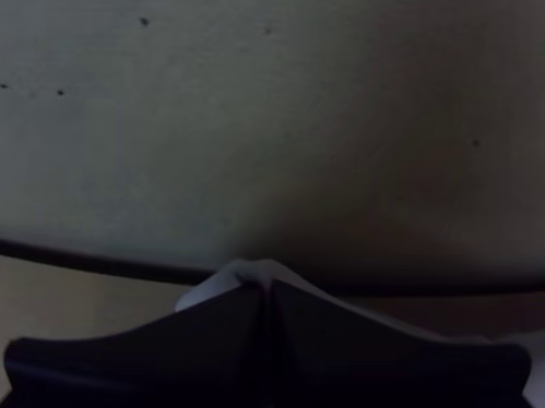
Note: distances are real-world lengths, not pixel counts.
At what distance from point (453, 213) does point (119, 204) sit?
0.204 meters

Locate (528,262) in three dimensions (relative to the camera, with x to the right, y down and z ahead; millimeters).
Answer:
(241, 58, 294)

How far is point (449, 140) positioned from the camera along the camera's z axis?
0.170m

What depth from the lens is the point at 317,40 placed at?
0.416ft

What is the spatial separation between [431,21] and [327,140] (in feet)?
0.237

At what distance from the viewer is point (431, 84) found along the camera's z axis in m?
0.143

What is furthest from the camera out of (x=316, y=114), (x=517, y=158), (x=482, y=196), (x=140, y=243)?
(x=140, y=243)

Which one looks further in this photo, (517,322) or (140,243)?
(517,322)

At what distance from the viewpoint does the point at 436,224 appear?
231mm

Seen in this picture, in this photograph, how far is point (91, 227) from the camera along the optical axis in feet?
0.728

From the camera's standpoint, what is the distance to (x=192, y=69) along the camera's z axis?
0.135 meters

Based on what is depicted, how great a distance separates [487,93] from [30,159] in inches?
9.00

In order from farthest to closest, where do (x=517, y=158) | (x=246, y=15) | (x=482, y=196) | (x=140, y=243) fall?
(x=140, y=243)
(x=482, y=196)
(x=517, y=158)
(x=246, y=15)

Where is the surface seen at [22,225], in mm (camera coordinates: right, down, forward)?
(-172, 16, 220)

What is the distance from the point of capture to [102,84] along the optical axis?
5.39 inches

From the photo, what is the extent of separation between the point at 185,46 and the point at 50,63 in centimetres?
5.7

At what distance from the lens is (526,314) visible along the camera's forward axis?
11.76 inches

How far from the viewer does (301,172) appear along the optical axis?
0.188 meters

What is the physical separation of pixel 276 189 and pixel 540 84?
0.145 m

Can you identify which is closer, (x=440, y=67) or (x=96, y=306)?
(x=440, y=67)

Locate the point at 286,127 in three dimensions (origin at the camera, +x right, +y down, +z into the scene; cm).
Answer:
(0.6, -3.4, 16.3)

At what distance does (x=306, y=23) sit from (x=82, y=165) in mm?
129

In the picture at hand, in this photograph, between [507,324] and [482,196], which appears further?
[507,324]
